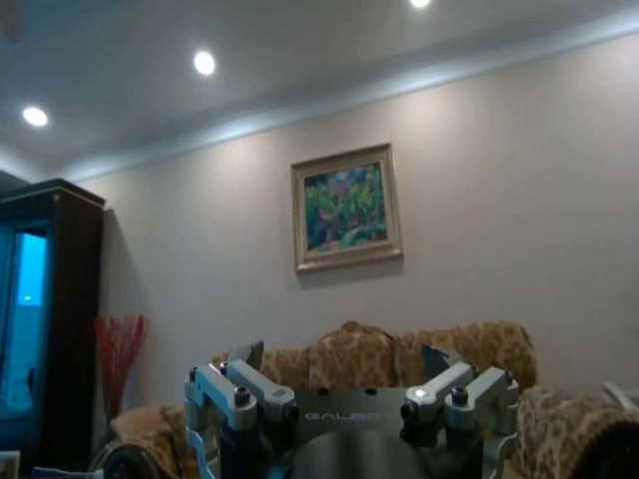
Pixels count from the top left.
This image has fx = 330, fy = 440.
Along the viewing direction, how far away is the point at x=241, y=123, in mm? 2822 millimetres.
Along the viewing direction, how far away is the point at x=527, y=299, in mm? 2086 millimetres.
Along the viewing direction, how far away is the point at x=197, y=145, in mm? 2925 millimetres.
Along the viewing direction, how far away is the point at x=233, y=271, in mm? 2581 millimetres.
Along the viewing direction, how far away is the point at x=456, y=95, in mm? 2422 millimetres.
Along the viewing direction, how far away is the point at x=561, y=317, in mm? 2028 millimetres.
